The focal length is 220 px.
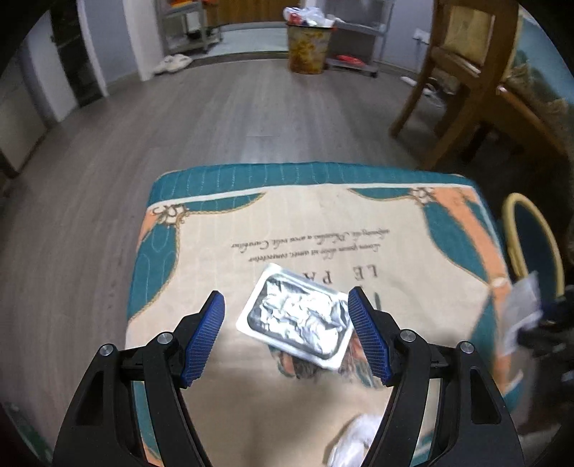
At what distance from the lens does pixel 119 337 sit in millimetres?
352

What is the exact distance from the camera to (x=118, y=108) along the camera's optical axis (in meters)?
0.85

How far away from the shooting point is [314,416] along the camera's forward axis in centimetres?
14.4

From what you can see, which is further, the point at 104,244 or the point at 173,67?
the point at 173,67

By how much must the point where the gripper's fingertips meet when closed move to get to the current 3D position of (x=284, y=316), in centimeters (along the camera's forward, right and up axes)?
(5.0, -0.2, -3.3)

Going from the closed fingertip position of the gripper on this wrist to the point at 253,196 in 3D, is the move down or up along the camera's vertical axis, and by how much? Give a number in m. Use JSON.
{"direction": "up", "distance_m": 0.080}

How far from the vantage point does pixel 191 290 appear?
0.632 feet

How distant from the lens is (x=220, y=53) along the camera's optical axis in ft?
3.94

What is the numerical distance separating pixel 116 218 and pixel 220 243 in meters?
0.51

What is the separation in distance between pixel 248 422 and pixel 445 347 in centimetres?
16.7

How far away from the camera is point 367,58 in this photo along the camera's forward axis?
38.43 inches

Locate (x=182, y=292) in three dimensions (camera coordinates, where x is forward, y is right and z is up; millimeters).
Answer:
(191, -101, -53)

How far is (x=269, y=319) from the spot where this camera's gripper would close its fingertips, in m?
0.06

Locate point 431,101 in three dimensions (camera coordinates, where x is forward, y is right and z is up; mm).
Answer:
(941, 871, 820)

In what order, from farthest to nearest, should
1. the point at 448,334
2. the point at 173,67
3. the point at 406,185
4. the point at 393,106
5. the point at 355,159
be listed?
the point at 173,67
the point at 393,106
the point at 355,159
the point at 406,185
the point at 448,334

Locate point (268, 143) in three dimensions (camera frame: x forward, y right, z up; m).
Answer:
(0.636, -0.060, 0.289)

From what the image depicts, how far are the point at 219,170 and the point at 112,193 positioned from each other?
562 mm

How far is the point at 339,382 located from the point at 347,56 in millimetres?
1465

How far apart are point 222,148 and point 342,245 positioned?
549mm

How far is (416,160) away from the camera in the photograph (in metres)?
0.64

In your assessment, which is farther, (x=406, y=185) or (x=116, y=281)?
(x=116, y=281)

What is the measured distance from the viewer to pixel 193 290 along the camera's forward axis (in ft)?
0.63

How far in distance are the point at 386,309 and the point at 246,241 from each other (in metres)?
0.16

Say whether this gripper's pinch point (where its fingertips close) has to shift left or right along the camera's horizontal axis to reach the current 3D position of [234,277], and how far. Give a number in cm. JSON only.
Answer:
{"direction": "left", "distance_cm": 4.9}

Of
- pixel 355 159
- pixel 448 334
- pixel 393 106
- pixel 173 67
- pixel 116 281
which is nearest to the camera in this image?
pixel 448 334

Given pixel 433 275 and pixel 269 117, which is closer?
pixel 433 275

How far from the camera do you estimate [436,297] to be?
19.7cm
